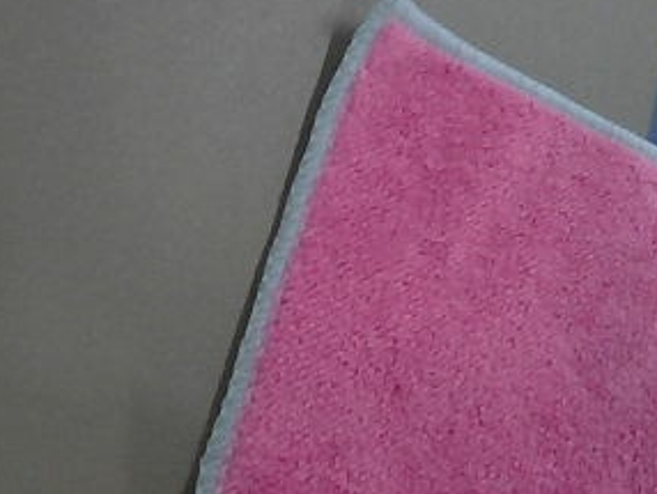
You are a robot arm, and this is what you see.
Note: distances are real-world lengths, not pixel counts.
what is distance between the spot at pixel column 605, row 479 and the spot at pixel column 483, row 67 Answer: 11.2 centimetres
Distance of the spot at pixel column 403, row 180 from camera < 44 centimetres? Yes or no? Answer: yes
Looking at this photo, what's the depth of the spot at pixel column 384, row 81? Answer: 26.0 centimetres
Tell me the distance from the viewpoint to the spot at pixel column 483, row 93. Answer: 27.4 centimetres
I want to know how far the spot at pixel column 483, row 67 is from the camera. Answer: 27.4 centimetres
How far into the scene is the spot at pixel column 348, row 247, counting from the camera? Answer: 24.9 centimetres
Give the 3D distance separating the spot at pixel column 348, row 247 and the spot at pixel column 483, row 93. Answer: 5.9 centimetres
